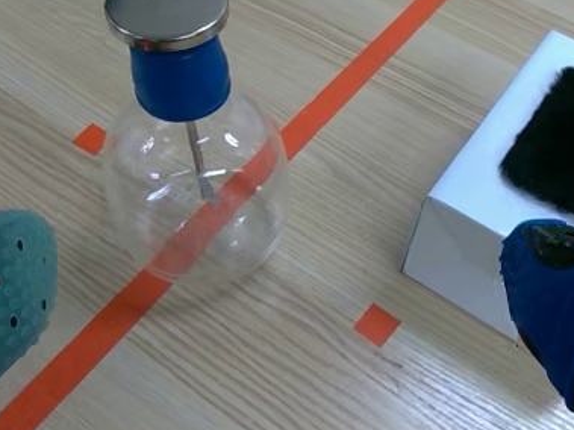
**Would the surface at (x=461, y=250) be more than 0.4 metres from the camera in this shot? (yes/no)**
No.

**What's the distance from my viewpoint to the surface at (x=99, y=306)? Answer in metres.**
The distance from the camera to the surface at (x=99, y=306) is 0.328 metres.

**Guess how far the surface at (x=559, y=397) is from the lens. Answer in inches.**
In camera coordinates, the surface at (x=559, y=397) has a depth of 11.8 inches.

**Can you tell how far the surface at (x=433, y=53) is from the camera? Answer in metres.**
The depth of the surface at (x=433, y=53) is 0.442 metres.

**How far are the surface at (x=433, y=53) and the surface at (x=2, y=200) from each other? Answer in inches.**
Between the surface at (x=433, y=53) and the surface at (x=2, y=200), the distance is 12.3 inches.

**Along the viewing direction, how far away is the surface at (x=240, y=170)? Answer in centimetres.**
The depth of the surface at (x=240, y=170) is 27.8 centimetres.

